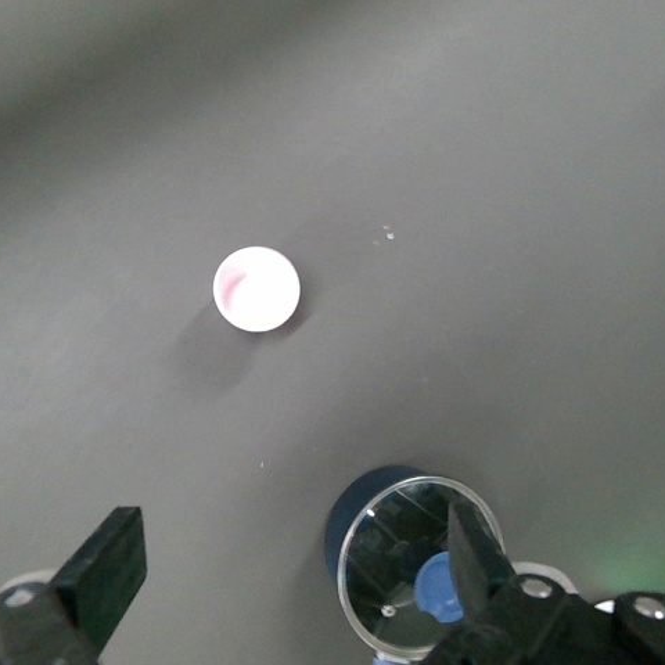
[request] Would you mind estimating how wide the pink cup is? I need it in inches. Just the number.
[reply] 3.1
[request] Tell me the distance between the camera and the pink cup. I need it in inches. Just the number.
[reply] 19.5
